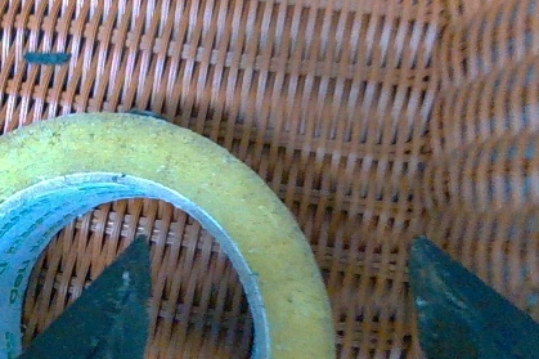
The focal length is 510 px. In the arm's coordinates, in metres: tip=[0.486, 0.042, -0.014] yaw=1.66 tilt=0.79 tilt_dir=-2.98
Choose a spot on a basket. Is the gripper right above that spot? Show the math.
Basket: pixel (383, 5)
Spot straight below the gripper: (267, 250)
Offset right in the picture ≈ 0.042 m
Offset up in the picture ≈ 0.086 m
Picture right, in the arm's axes = (cos(yaw), sin(yaw)) = (cos(1.66), sin(1.66)) = (-0.089, 0.996)
Picture up, in the arm's axes = (-sin(yaw), cos(yaw)) = (-0.996, -0.089)
Move = offset right × picture right + offset up × picture up = 0.042 × (-0.089, 0.996) + 0.086 × (-0.996, -0.089) = (-0.089, 0.034) m
New position = tip + move = (0.486, 0.042) + (-0.089, 0.034) = (0.397, 0.076) m
Length of the move = √((-0.089)² + 0.034²) = 0.095 m
Lined up (within 0.02 m)? 0.095 ≥ 0.02, so no
